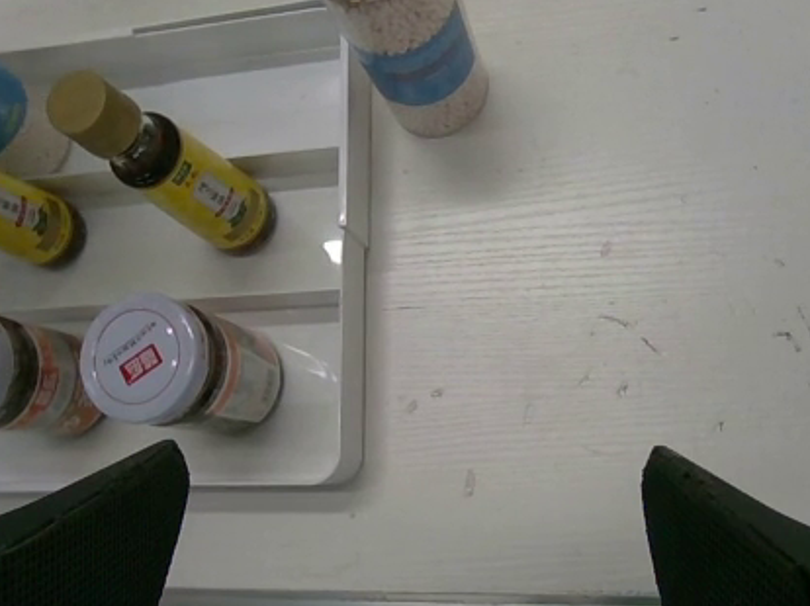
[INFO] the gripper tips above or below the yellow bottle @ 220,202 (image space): below
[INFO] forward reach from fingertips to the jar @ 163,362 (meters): 0.142
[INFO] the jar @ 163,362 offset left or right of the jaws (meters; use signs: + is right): -0.122
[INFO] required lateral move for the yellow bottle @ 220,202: left
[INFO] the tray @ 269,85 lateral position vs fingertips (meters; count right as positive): -0.103
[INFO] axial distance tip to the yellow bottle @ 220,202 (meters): 0.235
